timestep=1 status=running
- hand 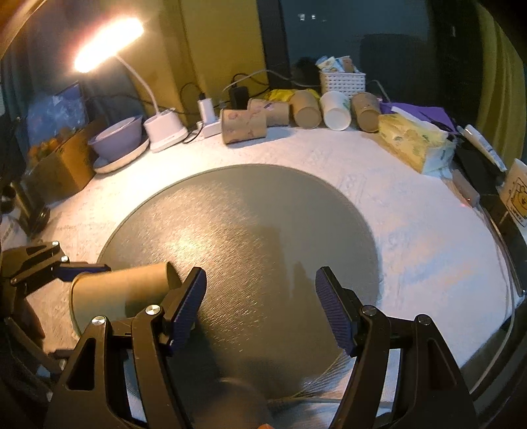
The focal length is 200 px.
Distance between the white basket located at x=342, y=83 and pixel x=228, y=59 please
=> Looks like 27.5 cm.
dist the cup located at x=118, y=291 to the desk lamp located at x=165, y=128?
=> Roughly 44.9 cm.
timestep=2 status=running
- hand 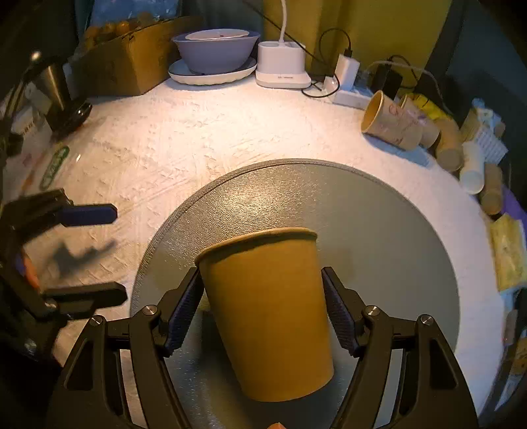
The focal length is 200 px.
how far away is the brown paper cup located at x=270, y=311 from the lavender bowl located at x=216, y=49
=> Estimated: 36.1 cm.
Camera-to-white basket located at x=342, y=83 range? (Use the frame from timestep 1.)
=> Approximately 35.5 cm.
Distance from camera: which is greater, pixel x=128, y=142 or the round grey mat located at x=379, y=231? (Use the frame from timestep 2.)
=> My answer is pixel x=128, y=142.
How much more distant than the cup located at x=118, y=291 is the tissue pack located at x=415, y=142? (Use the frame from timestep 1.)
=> The tissue pack located at x=415, y=142 sits 10.5 cm further back.
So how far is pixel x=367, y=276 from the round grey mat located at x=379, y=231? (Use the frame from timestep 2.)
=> 4.9 cm or so.
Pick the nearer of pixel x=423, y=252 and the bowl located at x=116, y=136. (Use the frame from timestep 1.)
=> Should be pixel x=423, y=252.
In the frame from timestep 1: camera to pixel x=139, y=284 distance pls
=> 12.0 cm.
